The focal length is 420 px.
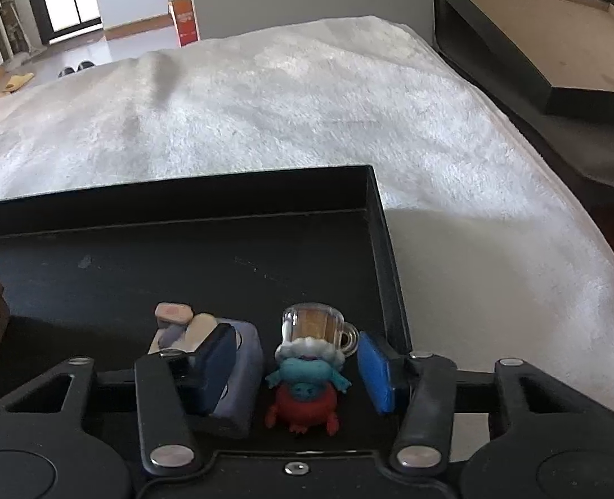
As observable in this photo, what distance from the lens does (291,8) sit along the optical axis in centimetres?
125.6

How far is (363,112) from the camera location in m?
0.337

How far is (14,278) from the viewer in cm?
22.5

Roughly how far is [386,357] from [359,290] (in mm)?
108

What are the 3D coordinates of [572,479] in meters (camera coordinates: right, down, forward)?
(0.039, 0.035, 0.046)

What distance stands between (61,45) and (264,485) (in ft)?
10.491

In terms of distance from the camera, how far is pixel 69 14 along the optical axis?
7.639 ft

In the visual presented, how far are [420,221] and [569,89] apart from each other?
24.0cm

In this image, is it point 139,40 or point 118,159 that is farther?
point 139,40

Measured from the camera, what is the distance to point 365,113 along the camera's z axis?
1.096 ft

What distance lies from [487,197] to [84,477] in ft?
0.832

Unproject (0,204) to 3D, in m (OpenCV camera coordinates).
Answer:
(-0.215, -0.029, 0.235)

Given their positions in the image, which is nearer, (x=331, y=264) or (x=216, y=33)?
(x=331, y=264)

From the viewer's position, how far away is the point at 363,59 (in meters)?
0.404

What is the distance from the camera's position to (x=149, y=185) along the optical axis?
231mm

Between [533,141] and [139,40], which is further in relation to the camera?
[139,40]

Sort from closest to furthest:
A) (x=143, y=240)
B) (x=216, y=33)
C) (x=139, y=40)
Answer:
(x=143, y=240)
(x=216, y=33)
(x=139, y=40)

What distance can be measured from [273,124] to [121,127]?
0.533ft

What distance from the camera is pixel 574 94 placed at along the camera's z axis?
1.052 ft

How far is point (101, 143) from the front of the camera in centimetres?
35.9

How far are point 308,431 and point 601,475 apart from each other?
0.128 metres

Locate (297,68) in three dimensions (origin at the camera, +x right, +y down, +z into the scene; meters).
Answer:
(-0.009, -0.190, 0.413)

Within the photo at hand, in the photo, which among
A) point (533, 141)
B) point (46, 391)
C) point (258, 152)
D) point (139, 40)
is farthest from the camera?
point (139, 40)
